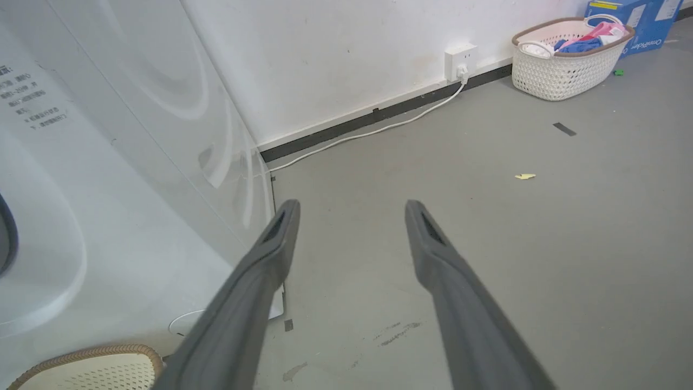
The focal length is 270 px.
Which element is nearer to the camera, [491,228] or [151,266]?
[151,266]

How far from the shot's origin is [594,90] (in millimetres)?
769

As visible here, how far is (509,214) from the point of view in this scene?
559 mm

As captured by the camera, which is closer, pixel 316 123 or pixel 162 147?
pixel 162 147

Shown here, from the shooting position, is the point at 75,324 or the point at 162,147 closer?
the point at 162,147

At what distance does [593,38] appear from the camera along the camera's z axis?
70.4 cm

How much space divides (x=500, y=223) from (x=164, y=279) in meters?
0.595

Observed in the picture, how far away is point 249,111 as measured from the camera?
77.3cm

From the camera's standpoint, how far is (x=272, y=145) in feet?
2.803

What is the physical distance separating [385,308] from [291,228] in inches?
17.76

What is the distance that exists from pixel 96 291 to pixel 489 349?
0.434 meters

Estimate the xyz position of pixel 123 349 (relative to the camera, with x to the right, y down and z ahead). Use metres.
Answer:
(-0.326, 0.231, 0.377)

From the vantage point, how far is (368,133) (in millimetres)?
863

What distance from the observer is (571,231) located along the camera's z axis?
502mm

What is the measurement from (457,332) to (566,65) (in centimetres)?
91.9

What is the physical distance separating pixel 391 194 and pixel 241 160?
1.195 feet

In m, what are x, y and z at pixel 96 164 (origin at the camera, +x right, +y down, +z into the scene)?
(-0.212, -0.024, 0.221)

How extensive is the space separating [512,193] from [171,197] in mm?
642

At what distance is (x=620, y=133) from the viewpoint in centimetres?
63.8

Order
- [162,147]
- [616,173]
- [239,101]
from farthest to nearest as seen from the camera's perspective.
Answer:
[239,101] → [616,173] → [162,147]

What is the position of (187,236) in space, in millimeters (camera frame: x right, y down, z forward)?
(-177, 50, 299)

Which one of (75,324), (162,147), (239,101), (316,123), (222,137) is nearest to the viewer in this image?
(162,147)

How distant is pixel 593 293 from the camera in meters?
0.421
